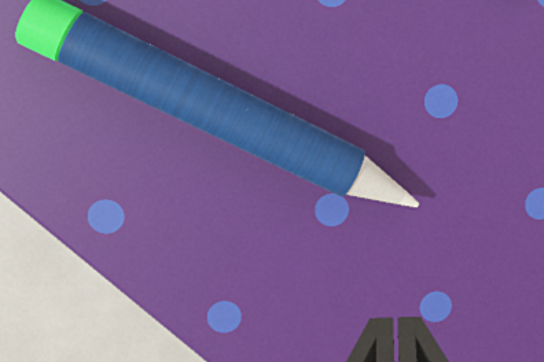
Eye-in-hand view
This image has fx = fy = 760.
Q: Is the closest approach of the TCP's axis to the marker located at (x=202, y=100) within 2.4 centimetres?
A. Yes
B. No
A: B. No
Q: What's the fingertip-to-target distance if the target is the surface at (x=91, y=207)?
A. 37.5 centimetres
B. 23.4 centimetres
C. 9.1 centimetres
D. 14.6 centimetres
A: D. 14.6 centimetres
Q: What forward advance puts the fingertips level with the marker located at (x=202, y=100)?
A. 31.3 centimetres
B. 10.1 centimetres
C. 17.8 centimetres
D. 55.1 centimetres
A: B. 10.1 centimetres
